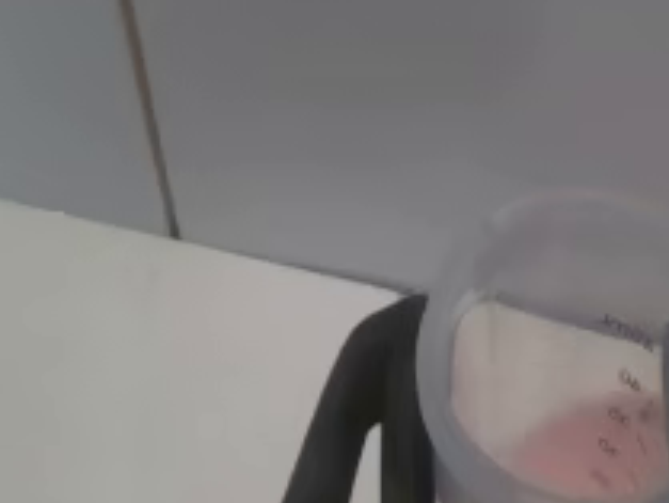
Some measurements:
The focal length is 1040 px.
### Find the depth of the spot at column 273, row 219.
45.2 centimetres

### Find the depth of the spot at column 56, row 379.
44.9 centimetres

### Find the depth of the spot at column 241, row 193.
44.2 centimetres

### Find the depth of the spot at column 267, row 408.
44.2 centimetres

